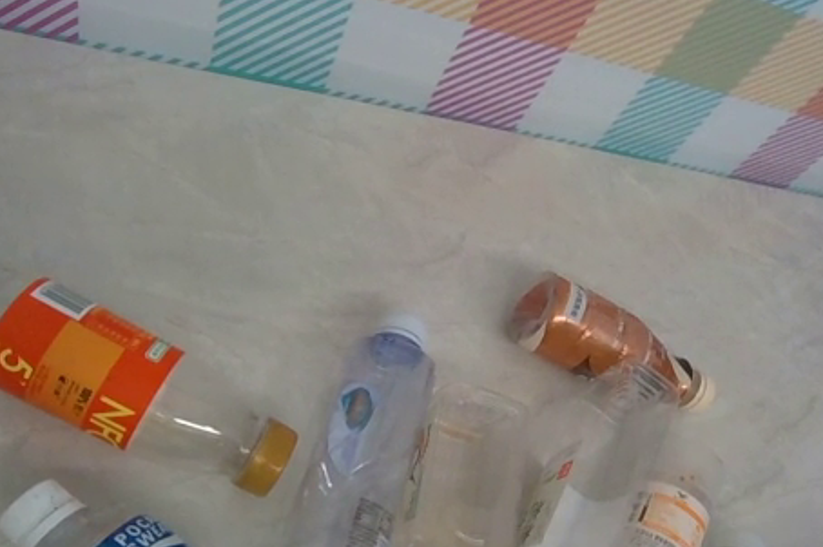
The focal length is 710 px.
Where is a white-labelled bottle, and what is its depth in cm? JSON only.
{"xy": [338, 538], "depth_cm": 34.9}
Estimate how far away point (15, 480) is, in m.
0.350
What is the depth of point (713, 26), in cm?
56.7
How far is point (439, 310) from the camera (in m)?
0.502
